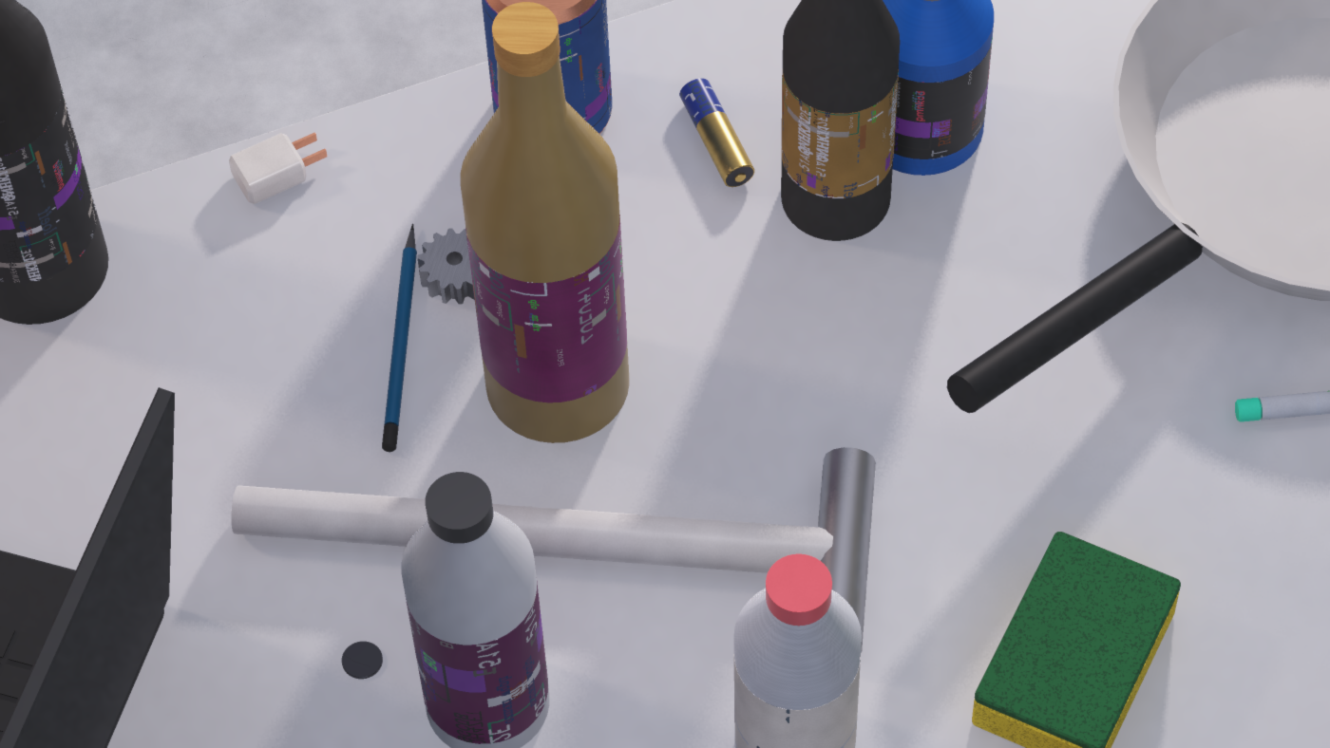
- the bottle near column 544, row 246 depth value: 5 feet
- the spot at pixel column 150, row 551 distance from lens: 5 feet
- farther item, the pen near column 400, row 345 vs the spot at pixel column 485, row 611: the pen near column 400, row 345
- farther from viewpoint the coin near column 362, row 660 vs the spot at pixel column 631, row 9: the spot at pixel column 631, row 9
- the spot at pixel column 329, row 589 camera range: 6 feet
- the spot at pixel column 445, row 701 depth from viewpoint: 5 feet
- the spot at pixel column 1050, row 346 distance from lens: 6 feet
- the spot at pixel column 631, row 9 distance from the spot at pixel column 150, row 551: 5 feet
